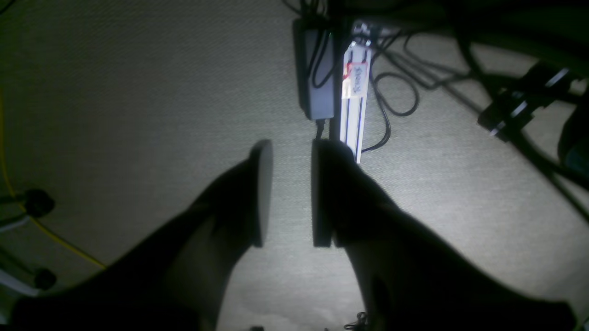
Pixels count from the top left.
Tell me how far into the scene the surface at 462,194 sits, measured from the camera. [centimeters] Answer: Close to 83.0 cm.
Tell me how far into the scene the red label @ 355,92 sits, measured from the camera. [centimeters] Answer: Close to 54.8 cm.
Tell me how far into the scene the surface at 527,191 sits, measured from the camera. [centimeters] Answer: Close to 85.0 cm.
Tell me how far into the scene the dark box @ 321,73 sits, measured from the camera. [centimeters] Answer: Close to 51.4 cm.
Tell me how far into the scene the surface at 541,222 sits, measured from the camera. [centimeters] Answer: Close to 94.3 cm.
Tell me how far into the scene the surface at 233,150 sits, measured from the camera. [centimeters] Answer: Close to 67.7 cm.
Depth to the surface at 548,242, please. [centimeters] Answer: Close to 101.7 cm.
